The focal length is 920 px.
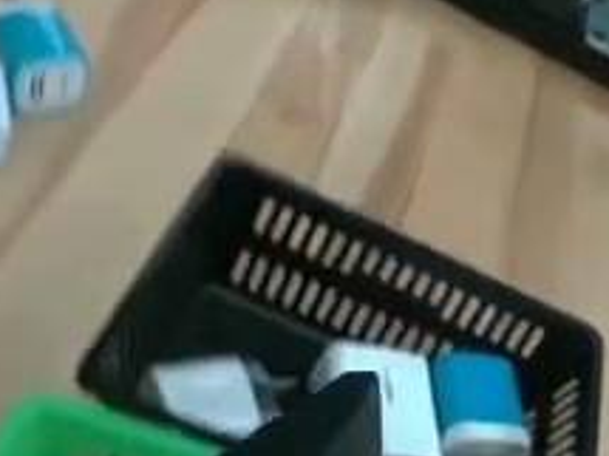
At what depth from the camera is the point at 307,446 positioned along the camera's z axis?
0.085 meters

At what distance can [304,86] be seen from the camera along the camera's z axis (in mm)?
474

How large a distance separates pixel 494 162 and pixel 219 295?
19.5 centimetres

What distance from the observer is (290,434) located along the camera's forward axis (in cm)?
8.8

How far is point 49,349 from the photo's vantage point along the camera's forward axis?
0.324 metres

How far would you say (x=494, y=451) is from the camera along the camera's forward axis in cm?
31.2

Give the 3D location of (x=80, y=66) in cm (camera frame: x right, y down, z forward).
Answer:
(-8.2, -6.2, 38.8)

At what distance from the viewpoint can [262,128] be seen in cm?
43.9

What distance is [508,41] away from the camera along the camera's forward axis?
23.14 inches

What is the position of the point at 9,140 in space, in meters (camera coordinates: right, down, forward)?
(-0.107, -0.033, 0.384)

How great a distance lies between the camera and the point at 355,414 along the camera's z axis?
9.2 centimetres

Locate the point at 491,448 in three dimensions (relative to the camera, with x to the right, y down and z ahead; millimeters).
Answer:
(64, 76, 311)

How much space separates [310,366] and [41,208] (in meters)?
0.113

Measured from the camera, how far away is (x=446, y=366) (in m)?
0.329

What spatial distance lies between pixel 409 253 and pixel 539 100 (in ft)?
0.837
